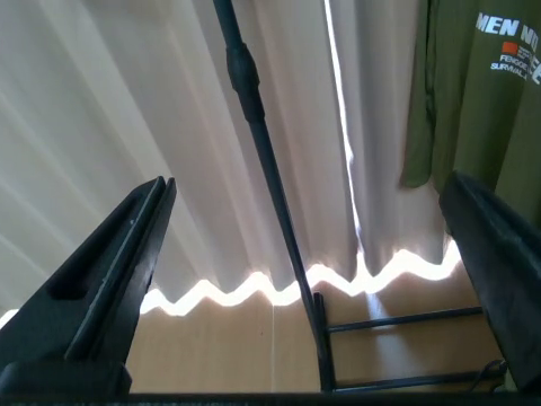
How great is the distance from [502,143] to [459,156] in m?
0.061

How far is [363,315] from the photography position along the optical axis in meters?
1.025

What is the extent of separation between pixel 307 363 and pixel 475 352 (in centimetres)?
43.3

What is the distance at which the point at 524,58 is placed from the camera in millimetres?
413

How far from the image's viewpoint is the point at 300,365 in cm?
101.4

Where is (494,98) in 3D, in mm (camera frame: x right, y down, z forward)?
(289, -135, 463)

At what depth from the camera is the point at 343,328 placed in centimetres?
100.2

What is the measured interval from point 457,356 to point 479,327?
4.09 inches

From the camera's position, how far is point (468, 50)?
455 mm

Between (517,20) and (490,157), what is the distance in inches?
7.51

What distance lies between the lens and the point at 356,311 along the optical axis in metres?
1.032

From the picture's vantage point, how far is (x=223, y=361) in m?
1.088

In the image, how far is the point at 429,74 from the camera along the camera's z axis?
51.9cm

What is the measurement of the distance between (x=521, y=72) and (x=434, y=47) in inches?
4.48

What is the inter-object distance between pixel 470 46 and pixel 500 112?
3.73 inches

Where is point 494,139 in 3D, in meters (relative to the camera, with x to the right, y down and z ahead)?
(0.312, -0.089, 0.500)

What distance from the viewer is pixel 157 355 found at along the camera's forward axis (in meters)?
1.162

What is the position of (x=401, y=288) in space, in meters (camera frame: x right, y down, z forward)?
(0.380, 0.247, 1.050)
